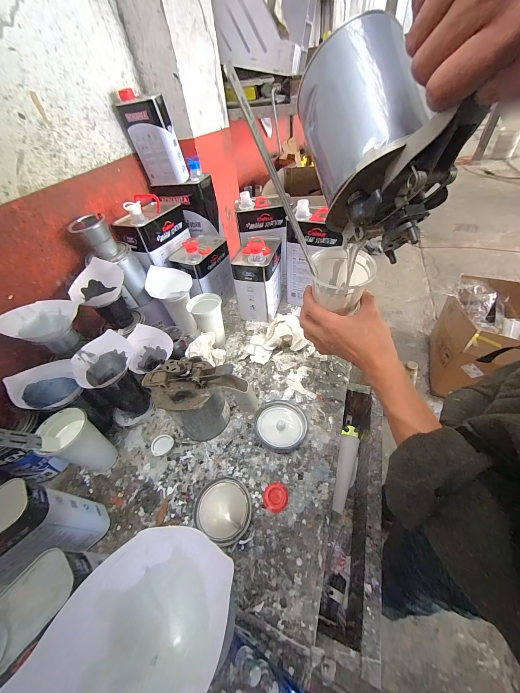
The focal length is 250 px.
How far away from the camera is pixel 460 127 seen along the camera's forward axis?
0.172 meters

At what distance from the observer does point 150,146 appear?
0.657m

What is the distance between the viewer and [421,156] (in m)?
0.191

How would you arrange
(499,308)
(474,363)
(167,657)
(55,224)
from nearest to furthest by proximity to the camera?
(167,657) → (55,224) → (474,363) → (499,308)

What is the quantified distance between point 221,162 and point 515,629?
3.908 ft

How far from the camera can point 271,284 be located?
70.8cm

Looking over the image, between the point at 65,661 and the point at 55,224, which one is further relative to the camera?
the point at 55,224

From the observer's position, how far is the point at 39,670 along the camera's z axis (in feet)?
0.483

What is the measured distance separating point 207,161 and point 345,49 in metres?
0.820

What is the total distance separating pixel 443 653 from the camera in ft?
2.856

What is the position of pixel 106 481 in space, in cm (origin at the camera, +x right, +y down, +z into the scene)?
(-30.1, 26.4, 49.0)

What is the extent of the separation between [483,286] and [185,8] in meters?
1.591

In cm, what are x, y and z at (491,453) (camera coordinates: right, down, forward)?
(23.1, 10.6, 25.0)

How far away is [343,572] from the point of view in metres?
0.522

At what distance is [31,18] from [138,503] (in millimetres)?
895

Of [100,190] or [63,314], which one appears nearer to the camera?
[63,314]

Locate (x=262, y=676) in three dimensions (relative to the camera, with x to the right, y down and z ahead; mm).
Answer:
(2, 314, 238)

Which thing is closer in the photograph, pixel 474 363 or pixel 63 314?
pixel 63 314

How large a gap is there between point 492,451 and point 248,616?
370 mm

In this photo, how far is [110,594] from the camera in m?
0.194

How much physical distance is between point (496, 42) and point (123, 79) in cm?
83.8

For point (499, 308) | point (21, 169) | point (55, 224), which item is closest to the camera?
point (21, 169)

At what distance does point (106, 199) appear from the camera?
626 millimetres
